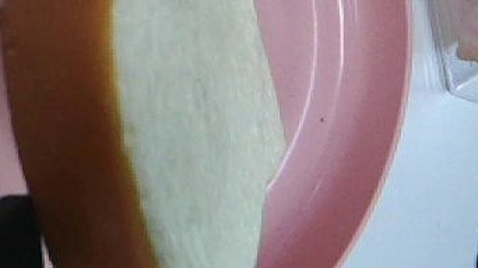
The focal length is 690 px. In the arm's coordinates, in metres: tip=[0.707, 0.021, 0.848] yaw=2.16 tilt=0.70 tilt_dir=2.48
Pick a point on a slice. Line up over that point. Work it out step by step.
Slice: pixel (95, 50)
Spot straight below the gripper: (19, 115)
Gap right in the picture ≈ -0.029 m, ignoring height (the point only appears right of the landing spot because of the viewpoint)
Gap up in the picture ≈ 0.035 m
Picture right, in the arm's axes = (cos(yaw), sin(yaw)) = (cos(2.16), sin(2.16)) = (-0.556, 0.831)
Picture up, in the arm's axes = (-sin(yaw), cos(yaw)) = (-0.831, -0.556)
Move = gap right × picture right + gap up × picture up = -0.029 × (-0.556, 0.831) + 0.035 × (-0.831, -0.556) = (-0.013, -0.044) m
Target = tip + move = (0.707, 0.021) + (-0.013, -0.044) = (0.694, -0.023) m
Length of the move = √((-0.013)² + (-0.044)²) = 0.046 m
Lined up before moving (within 0.02 m)? 0.046 ≥ 0.02, so no
